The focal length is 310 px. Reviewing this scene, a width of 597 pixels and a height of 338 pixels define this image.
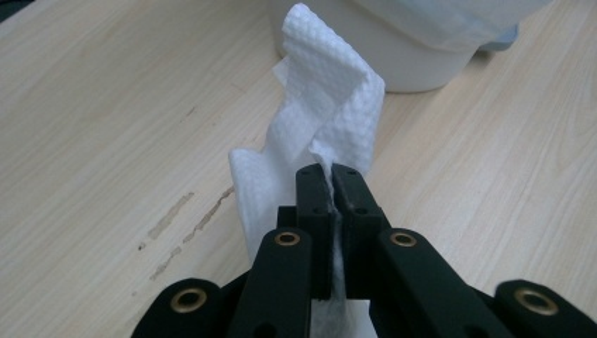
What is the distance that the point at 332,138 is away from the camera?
0.410ft

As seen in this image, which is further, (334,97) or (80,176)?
(80,176)

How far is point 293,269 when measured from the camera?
0.202 feet

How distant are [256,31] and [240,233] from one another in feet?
0.669

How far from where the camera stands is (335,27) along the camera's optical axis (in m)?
0.223

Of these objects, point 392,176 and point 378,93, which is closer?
point 378,93

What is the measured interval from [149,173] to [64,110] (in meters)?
0.116

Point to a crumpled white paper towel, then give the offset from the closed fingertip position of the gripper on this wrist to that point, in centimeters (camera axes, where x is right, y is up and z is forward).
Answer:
(317, 133), offset (-0.2, 2.2, 1.2)

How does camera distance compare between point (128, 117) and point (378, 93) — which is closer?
point (378, 93)

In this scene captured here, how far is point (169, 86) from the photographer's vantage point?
0.939ft

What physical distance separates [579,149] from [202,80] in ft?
1.070

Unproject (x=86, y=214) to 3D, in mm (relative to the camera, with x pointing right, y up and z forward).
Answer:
(-167, -36, 239)

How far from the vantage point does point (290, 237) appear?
74mm

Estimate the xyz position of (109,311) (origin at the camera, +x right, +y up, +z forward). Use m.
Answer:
(-0.131, -0.099, 0.210)

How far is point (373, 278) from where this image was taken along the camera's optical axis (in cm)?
7.9

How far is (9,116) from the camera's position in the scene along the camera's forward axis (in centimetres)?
28.2

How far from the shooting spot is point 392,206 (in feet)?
0.758

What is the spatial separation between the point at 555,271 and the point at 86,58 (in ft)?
1.452
